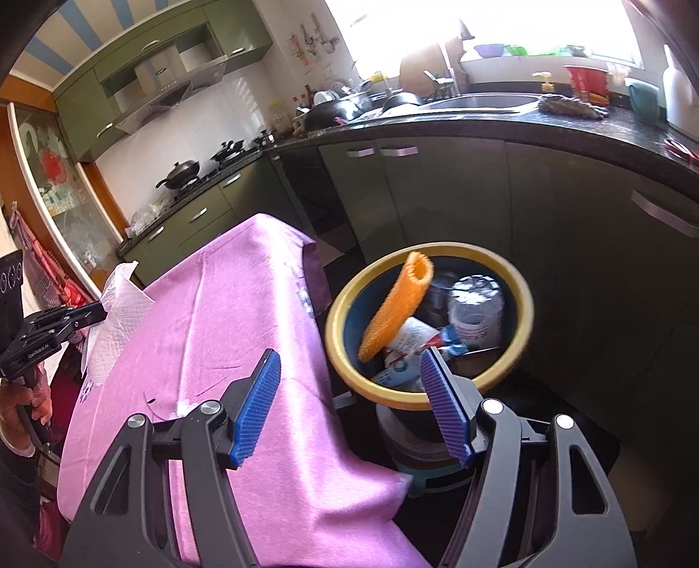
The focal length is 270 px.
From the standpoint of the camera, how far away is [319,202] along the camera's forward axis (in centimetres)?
138.1

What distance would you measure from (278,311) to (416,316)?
0.184 meters

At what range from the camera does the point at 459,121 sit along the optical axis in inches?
15.85

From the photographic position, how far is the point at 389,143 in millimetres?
625

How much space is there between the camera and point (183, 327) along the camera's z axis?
355 mm

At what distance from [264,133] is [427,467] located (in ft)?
7.218

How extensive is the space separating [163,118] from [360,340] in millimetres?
2435

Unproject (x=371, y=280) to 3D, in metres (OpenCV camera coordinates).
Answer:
(0.033, -0.011, 0.368)

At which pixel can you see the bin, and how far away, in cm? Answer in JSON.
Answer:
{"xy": [345, 362], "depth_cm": 26.5}

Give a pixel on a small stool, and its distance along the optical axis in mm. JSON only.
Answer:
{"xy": [419, 458], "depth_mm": 412}

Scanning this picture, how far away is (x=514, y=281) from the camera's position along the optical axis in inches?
10.13

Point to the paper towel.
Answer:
(116, 319)

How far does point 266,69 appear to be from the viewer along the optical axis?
1712mm

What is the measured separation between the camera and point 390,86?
1.041m

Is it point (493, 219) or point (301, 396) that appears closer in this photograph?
point (301, 396)

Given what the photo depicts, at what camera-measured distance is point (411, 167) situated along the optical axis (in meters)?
0.619

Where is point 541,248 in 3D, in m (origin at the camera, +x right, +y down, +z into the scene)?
(0.375, -0.077, 0.417)

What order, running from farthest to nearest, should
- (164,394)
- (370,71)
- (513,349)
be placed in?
(370,71), (164,394), (513,349)

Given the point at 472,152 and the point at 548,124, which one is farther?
the point at 472,152

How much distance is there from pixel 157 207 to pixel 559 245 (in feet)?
7.744
